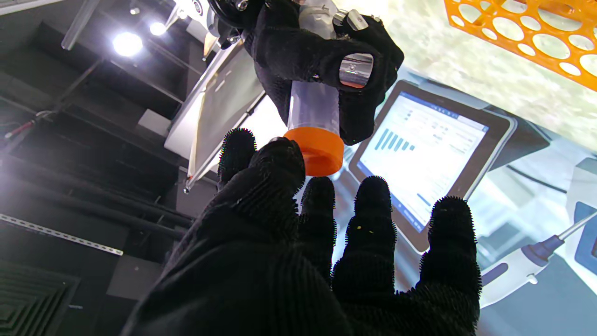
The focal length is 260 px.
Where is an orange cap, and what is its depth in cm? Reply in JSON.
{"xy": [320, 143], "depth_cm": 14.0}
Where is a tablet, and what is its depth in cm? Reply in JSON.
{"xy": [434, 145], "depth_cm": 71.5}
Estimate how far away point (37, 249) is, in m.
1.869
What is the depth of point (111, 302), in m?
1.920
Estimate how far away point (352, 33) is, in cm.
15.2
